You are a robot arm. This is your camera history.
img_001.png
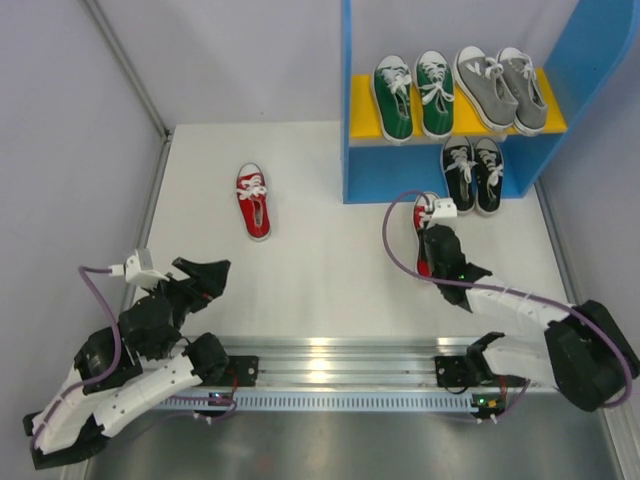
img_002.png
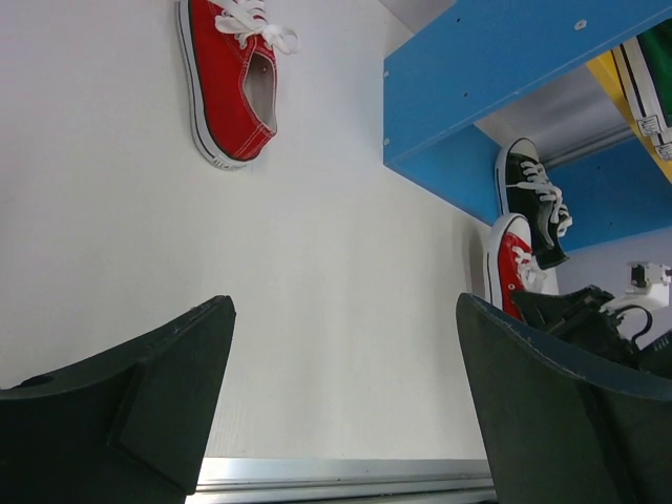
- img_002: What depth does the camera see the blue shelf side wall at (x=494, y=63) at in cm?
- Depth: 47.3 cm.
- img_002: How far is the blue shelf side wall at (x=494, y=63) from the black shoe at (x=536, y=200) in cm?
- roughly 32.4 cm
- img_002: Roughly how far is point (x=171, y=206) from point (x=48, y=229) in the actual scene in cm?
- Around 9.4 cm, point to point.
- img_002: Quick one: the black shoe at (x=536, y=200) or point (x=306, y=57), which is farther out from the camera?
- That would be the black shoe at (x=536, y=200).
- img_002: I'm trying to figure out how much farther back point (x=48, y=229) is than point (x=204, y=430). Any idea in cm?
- Roughly 17.6 cm farther from the camera.
